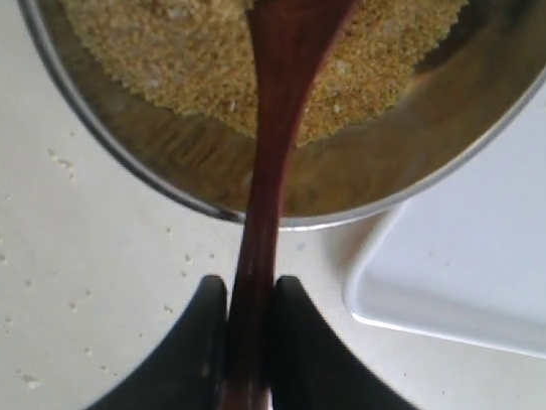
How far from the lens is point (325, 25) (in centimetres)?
10.7

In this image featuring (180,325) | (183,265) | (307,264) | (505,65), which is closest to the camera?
(180,325)

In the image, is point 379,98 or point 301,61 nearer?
point 301,61

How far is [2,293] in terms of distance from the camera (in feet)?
0.59

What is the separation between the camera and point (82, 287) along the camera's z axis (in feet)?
0.63

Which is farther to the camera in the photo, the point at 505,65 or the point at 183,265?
the point at 183,265

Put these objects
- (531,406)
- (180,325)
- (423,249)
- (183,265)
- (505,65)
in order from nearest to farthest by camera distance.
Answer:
(180,325) < (505,65) < (183,265) < (423,249) < (531,406)

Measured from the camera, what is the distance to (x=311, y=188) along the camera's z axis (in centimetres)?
13.9

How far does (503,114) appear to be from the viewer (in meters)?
0.14

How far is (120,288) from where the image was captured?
200 millimetres

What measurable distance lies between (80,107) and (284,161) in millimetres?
41

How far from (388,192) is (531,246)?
0.20 metres

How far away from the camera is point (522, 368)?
380mm

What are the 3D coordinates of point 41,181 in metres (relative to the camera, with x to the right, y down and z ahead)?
(-0.078, -0.008, 0.164)

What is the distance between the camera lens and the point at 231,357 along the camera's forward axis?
100 millimetres

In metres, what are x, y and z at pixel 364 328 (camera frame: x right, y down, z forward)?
(0.050, 0.068, 0.279)

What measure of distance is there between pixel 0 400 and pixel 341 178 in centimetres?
17.0

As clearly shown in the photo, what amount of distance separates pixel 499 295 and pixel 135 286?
224 mm

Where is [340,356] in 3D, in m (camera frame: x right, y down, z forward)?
(0.011, 0.025, 0.084)

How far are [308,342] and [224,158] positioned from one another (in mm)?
61

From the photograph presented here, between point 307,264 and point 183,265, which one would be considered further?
point 307,264

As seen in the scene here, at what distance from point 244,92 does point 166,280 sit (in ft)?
0.33

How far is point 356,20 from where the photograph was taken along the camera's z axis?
0.454ft
